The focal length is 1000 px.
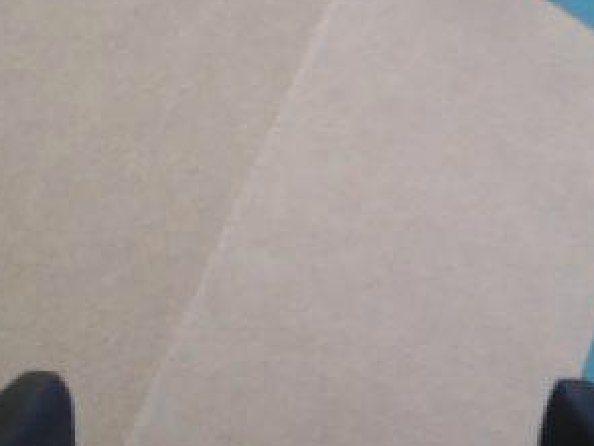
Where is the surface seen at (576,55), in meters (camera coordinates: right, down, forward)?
(0.077, -0.046, 0.276)

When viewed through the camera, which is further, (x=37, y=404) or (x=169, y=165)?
(x=169, y=165)

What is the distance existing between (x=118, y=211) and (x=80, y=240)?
0.013m

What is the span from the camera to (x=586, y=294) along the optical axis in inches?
10.04

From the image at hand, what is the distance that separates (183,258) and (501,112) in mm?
95

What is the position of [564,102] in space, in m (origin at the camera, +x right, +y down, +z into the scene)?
(0.073, -0.033, 0.272)

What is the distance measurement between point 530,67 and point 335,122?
0.183ft

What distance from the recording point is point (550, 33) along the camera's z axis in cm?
27.9

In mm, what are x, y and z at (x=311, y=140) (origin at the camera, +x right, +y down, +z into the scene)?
(4, -23, 274)

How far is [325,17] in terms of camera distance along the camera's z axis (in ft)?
0.940

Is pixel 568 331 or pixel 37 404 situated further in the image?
pixel 568 331

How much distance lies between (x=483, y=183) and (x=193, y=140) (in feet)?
0.262

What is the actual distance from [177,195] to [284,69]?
47 mm

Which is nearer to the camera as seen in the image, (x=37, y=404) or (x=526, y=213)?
(x=37, y=404)

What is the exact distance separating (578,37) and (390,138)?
61 mm

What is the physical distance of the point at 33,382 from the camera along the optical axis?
0.115 metres

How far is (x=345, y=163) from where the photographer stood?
27.1 centimetres

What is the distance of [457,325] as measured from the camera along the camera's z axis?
255mm

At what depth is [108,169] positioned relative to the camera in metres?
0.276

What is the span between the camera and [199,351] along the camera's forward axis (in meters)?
0.257

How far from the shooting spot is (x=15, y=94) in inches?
11.23
